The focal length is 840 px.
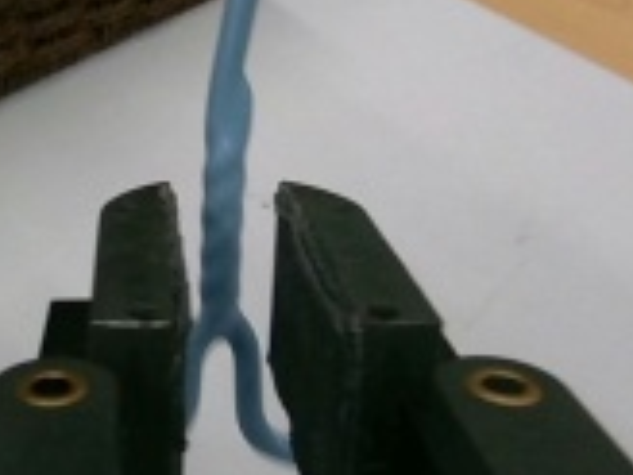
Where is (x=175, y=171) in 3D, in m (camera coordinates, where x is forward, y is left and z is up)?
(0.291, 0.050, 0.023)

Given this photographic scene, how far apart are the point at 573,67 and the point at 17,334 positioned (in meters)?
0.234

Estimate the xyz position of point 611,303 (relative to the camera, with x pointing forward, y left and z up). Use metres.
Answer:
(0.268, -0.084, -0.019)

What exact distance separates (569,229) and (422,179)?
4.8 cm

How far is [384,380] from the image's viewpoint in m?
0.077

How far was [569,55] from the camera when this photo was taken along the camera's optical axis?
351 millimetres

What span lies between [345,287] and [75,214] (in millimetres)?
209

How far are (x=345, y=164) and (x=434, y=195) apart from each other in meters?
0.032

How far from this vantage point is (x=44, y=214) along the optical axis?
0.272 meters

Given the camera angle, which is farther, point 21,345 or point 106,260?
point 21,345

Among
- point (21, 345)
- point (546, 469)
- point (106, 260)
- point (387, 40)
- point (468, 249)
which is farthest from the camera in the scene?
point (387, 40)

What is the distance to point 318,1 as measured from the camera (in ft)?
1.204

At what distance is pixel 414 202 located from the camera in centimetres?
29.0

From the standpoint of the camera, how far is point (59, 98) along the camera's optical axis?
1.024 ft

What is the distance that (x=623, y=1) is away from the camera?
0.418m

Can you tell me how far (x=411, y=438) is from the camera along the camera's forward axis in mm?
79

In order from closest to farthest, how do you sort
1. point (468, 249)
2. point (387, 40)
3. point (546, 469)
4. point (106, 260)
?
1. point (546, 469)
2. point (106, 260)
3. point (468, 249)
4. point (387, 40)

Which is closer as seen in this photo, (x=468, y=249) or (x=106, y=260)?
(x=106, y=260)

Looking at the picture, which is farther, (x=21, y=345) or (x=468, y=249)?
(x=468, y=249)

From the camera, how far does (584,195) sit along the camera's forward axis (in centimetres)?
29.8

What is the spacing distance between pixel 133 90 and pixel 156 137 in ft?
0.097

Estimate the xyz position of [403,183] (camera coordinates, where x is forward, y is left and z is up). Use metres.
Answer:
(0.295, -0.028, 0.019)
